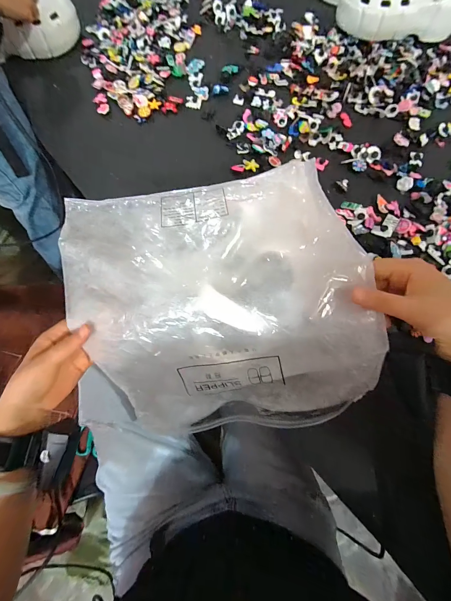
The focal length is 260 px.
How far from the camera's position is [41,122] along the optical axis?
0.529 meters

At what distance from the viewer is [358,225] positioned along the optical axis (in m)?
0.420

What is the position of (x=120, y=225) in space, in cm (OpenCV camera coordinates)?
(-12.9, -9.3, 31.8)

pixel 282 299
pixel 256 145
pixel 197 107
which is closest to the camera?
pixel 282 299

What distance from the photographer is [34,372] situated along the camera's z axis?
279 millimetres

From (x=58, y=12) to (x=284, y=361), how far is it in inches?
33.08

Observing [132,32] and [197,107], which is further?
[132,32]

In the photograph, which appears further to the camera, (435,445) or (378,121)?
(378,121)

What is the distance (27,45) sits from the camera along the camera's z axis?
553 millimetres

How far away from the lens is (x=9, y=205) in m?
0.625

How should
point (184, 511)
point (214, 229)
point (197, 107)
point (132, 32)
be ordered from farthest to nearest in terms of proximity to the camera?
point (132, 32) > point (197, 107) > point (184, 511) > point (214, 229)

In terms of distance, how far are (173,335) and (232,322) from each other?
66 millimetres

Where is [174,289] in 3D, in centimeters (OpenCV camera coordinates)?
(-5.4, -1.1, 27.1)

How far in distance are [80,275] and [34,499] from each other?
25.6 cm

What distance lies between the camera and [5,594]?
0.271 meters

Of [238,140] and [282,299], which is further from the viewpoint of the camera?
[238,140]

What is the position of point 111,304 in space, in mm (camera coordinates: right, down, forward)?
(-129, 4, 290)

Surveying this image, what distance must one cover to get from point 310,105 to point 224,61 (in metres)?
0.226

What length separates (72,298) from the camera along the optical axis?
0.304 m

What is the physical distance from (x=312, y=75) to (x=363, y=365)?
60.3 cm

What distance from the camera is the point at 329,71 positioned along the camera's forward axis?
0.546m

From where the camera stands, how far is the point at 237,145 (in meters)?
0.483

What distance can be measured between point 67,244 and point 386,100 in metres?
0.636
